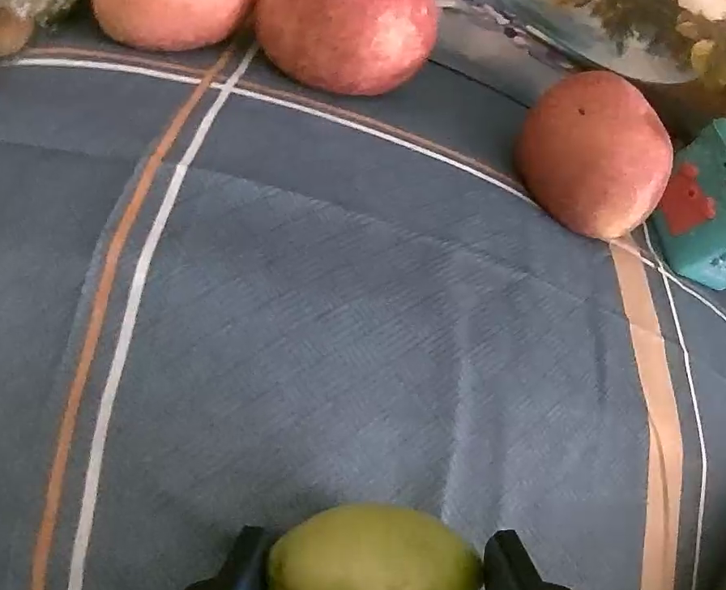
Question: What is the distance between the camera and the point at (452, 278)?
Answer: Somewhere near 177 mm.

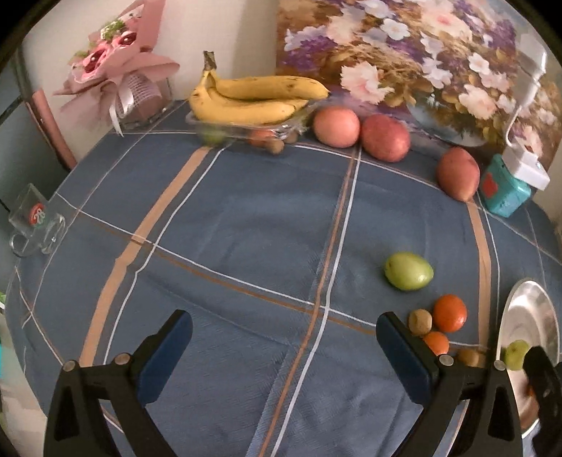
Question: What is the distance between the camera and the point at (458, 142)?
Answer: Somewhere near 279 mm.

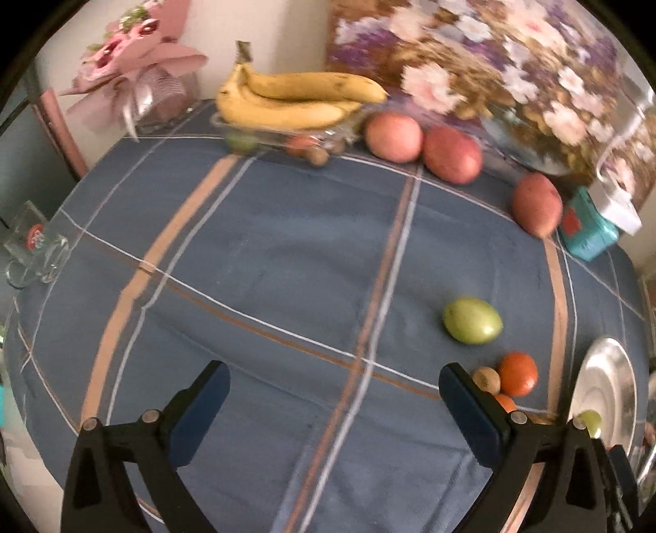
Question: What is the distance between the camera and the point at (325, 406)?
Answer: Somewhere near 169 mm.

